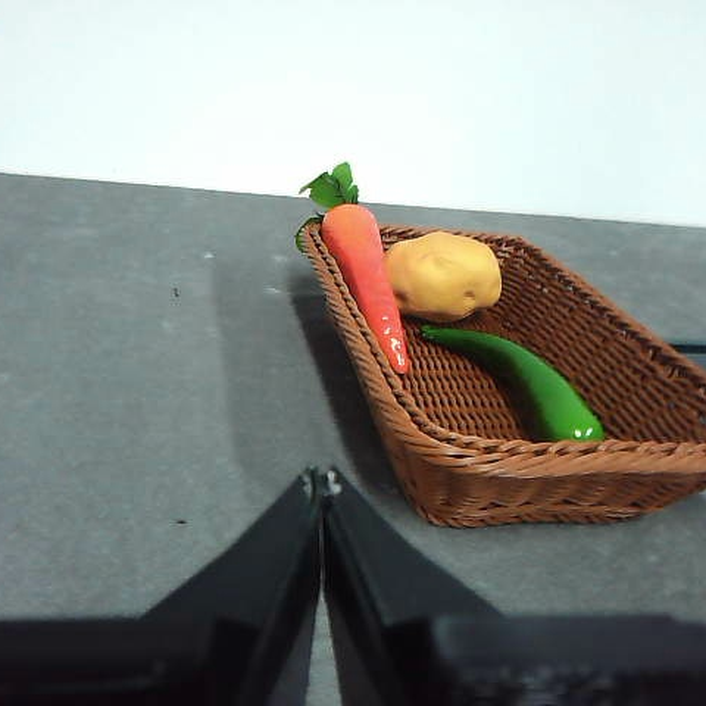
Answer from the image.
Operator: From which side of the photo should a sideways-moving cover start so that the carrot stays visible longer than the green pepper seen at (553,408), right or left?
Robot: right
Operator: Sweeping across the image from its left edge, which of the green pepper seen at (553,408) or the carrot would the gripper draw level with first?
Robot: the carrot
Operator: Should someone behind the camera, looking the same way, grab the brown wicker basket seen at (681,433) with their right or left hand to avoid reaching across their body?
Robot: right
